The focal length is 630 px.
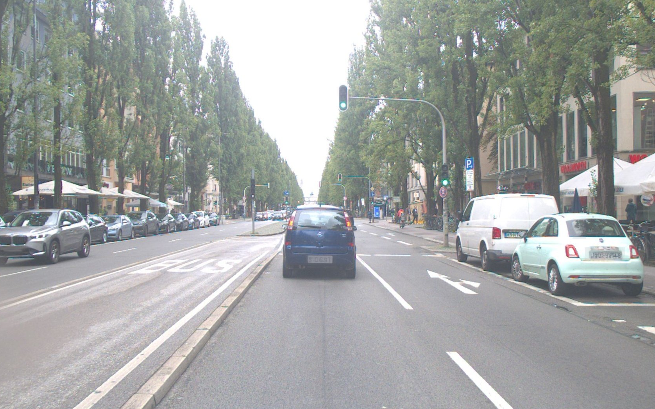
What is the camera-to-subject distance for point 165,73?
61.6m

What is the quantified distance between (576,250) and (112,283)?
8.81 metres

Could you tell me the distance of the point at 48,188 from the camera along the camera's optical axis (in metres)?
42.5

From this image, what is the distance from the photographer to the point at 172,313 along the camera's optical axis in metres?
8.69

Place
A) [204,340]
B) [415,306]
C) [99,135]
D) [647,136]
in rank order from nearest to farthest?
[204,340] < [415,306] < [647,136] < [99,135]

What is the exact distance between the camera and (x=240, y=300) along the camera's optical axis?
33.6 feet

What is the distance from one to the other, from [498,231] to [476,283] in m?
2.90

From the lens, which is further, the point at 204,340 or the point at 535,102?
the point at 535,102

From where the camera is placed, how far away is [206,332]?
7.38 meters

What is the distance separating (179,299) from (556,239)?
281 inches

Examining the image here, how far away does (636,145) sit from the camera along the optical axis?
3434cm

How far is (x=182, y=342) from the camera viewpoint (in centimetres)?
678

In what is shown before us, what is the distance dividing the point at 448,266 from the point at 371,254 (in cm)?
453

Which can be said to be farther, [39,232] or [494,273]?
[39,232]

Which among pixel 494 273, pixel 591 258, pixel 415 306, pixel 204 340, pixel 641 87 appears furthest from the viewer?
pixel 641 87

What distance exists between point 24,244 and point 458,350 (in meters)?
16.0

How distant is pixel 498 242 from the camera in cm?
1593

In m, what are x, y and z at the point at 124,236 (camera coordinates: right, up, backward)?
(-11.54, -1.76, -35.78)

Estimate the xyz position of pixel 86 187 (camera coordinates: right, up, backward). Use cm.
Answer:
(-1906, 125, -4980)

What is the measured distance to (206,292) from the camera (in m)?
10.9

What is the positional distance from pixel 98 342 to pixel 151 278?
21.2 ft

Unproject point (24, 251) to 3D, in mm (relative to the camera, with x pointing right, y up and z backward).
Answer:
(-9182, -1362, -19078)

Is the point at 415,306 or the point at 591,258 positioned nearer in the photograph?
the point at 415,306
